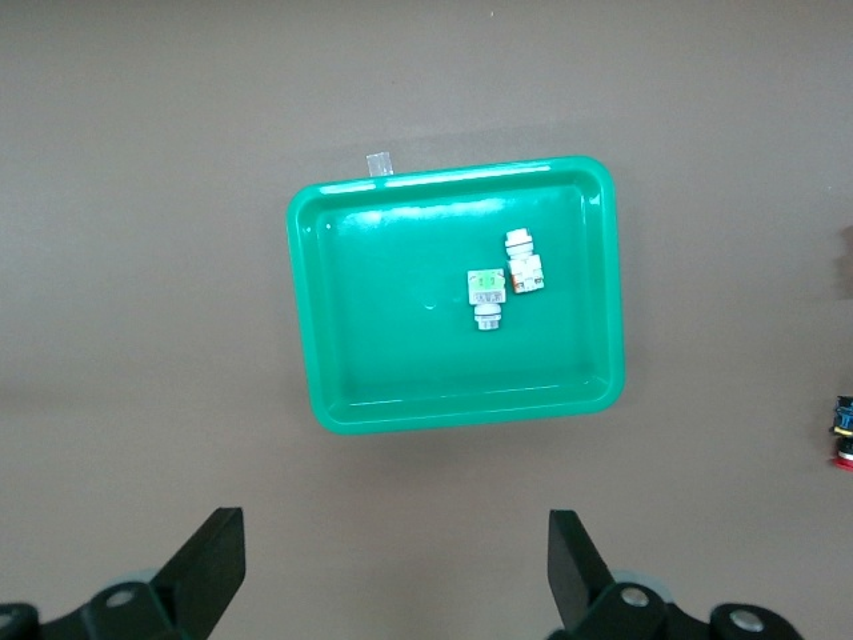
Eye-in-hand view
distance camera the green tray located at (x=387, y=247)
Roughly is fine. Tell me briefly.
About 22 inches.
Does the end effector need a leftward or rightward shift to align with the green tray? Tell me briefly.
I'd say left.
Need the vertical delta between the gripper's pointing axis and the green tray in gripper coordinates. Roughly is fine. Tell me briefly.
Jog 4 inches up.
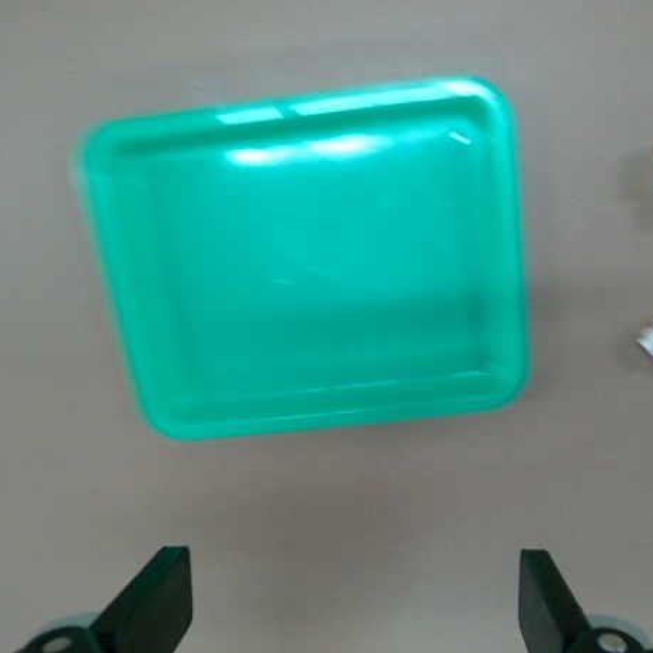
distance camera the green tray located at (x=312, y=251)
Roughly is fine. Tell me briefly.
About 18 inches.
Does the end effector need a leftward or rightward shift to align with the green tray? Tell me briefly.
I'd say left.
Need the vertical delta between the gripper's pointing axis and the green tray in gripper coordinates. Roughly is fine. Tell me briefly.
Jog 5 inches up.
